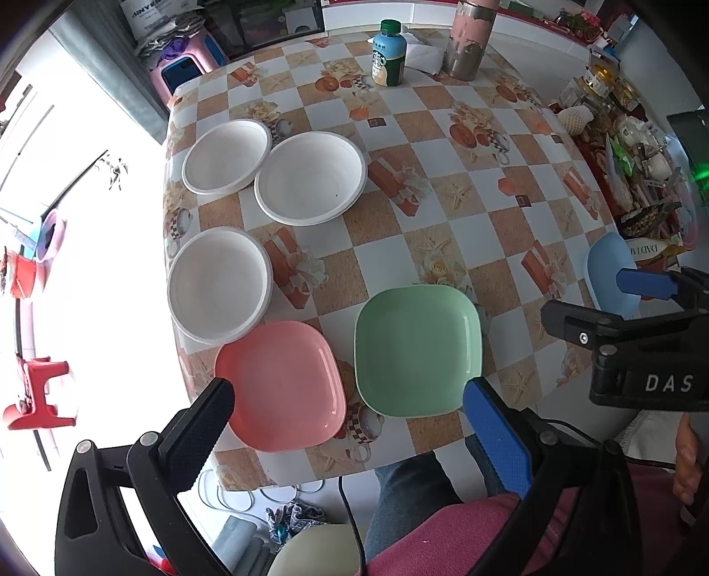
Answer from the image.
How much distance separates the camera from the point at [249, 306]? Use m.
0.310 meters.
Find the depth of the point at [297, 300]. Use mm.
332 millimeters.
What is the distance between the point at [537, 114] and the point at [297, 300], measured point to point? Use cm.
59.4 centimeters.
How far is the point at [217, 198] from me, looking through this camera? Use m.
0.343 meters.
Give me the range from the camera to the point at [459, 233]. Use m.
0.338 meters.
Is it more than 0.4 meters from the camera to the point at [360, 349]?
No.
